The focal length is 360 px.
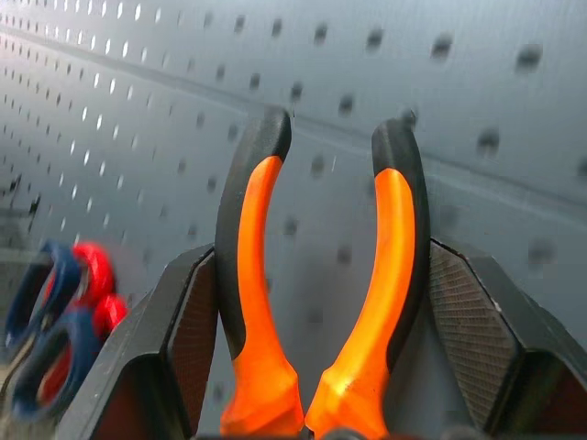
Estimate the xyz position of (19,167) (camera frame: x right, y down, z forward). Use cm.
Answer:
(-22.1, -4.2, 29.5)

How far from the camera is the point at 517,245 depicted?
9.6 cm

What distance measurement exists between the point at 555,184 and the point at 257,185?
7.5 cm

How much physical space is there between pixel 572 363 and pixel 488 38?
3.42 inches

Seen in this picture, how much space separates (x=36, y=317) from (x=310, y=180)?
6.20 inches

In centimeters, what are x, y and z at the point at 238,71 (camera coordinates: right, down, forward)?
(-2.2, -6.4, 15.7)

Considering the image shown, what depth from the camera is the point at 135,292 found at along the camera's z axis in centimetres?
18.7

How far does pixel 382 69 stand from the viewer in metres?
0.119

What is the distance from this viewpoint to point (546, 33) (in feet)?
0.307

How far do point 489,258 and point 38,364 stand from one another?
0.199 m

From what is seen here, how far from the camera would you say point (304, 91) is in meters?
0.137

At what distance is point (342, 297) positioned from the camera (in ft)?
0.391

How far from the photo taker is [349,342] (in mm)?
86

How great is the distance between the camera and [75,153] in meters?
0.239

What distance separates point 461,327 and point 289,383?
3.9cm

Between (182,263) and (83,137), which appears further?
(83,137)

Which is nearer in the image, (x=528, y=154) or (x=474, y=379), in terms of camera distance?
(x=474, y=379)

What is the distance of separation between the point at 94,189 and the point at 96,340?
0.308 feet

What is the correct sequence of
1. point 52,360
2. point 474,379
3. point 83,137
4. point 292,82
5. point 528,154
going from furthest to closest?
1. point 83,137
2. point 52,360
3. point 292,82
4. point 528,154
5. point 474,379

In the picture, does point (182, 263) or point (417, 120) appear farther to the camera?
point (417, 120)

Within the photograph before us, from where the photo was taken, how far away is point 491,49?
101 millimetres

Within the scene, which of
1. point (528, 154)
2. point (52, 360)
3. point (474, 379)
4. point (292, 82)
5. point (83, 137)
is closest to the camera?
point (474, 379)

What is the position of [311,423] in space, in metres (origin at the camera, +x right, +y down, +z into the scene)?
(0.005, 0.045, 0.079)
